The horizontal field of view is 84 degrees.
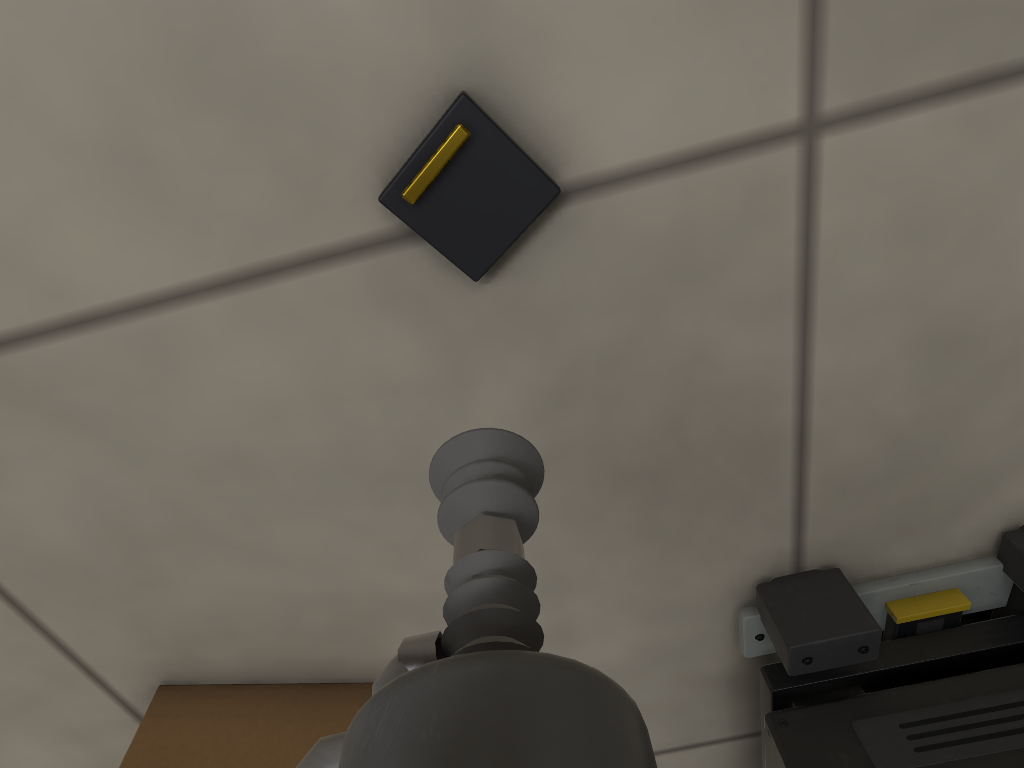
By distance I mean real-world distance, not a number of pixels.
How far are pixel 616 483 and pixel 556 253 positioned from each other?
17.9 cm

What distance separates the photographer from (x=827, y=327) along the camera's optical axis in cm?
35.5

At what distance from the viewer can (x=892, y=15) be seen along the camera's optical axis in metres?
0.27

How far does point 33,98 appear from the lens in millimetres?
266

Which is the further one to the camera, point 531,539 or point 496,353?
point 531,539

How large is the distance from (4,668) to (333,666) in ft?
0.88

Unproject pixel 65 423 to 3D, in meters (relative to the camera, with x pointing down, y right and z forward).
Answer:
(0.025, -0.280, 0.357)

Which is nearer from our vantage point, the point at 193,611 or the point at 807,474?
the point at 807,474

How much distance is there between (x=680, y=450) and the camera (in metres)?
0.40

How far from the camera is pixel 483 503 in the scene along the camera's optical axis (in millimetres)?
107

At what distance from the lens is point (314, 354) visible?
1.126 feet

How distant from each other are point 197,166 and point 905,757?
57.7 centimetres

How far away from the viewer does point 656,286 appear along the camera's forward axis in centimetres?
33.4

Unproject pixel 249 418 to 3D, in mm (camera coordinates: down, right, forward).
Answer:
(22, -168, 364)

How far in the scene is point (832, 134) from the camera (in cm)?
29.6

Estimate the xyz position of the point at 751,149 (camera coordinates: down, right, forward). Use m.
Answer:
(-0.123, 0.125, 0.298)

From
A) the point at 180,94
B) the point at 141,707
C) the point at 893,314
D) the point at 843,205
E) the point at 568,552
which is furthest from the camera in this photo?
the point at 141,707

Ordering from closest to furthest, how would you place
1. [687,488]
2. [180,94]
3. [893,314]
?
[180,94]
[893,314]
[687,488]

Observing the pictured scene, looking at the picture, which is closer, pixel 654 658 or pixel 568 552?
pixel 568 552

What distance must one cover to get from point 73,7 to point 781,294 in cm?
38.2

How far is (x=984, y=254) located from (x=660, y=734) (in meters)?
0.53

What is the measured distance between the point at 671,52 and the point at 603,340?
154 mm

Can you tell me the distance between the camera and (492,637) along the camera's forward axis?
0.272 ft
